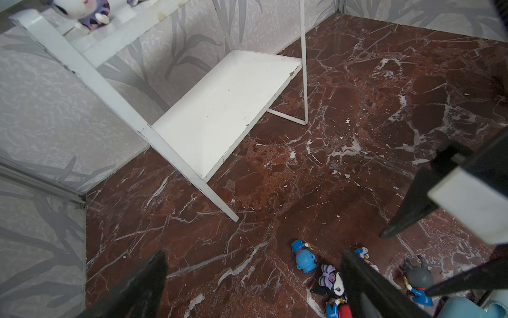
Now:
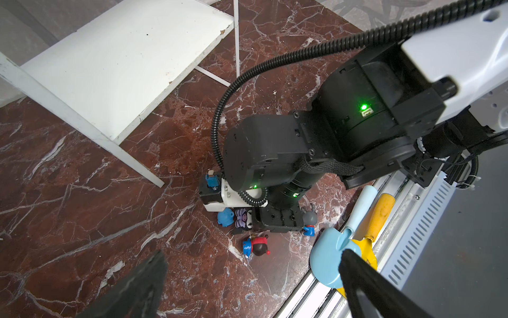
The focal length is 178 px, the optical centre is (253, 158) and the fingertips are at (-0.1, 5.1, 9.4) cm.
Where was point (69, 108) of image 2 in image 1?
[176, 154]
